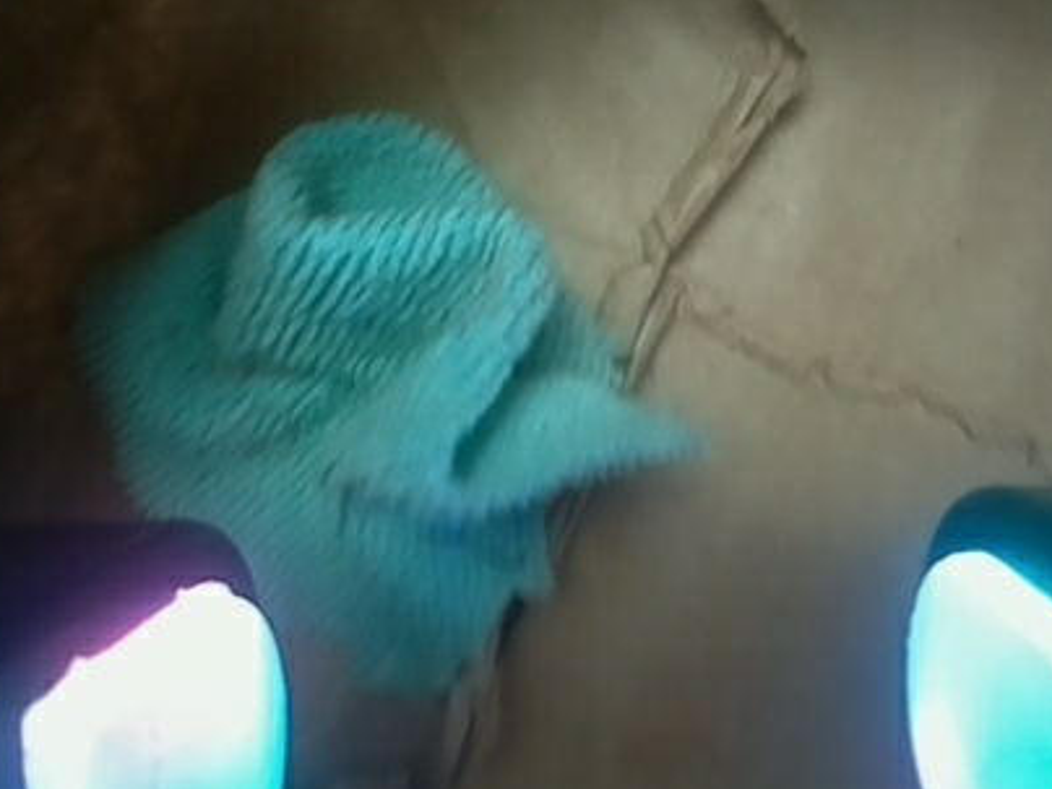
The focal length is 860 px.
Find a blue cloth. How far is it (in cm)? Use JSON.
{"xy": [365, 394], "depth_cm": 11.6}
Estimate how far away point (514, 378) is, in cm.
11.4
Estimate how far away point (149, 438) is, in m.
0.124
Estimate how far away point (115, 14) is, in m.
0.136
